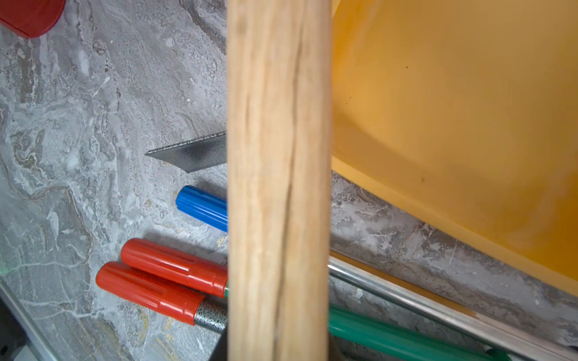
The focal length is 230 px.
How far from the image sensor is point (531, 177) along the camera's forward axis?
0.207 m

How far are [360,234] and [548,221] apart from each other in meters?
0.149

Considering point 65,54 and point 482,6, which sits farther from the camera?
point 65,54

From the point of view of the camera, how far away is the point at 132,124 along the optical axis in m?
0.254

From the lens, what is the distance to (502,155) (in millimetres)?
210

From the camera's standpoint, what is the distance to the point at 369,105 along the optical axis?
0.221 meters

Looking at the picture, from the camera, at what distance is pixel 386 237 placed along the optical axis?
8.67 inches

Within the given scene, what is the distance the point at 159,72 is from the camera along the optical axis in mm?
257

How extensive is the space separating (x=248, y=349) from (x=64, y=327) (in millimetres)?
331

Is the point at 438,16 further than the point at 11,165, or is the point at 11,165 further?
the point at 11,165

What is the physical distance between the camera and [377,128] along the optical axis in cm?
22.0

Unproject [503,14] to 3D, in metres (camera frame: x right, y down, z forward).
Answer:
(0.191, -0.138, 0.218)

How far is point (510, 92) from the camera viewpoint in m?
0.213

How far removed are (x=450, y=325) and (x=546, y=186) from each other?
5.33 inches

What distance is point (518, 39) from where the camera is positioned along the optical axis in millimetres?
216

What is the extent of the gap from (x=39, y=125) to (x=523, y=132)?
20.03 inches

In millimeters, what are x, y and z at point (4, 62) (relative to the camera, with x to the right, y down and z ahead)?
(-369, -142, 278)

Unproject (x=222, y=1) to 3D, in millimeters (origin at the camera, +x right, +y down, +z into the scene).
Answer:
(-75, -189, 258)

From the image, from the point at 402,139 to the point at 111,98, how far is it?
1.043 feet

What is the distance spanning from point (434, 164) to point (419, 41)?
108 millimetres

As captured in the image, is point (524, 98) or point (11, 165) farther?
point (11, 165)
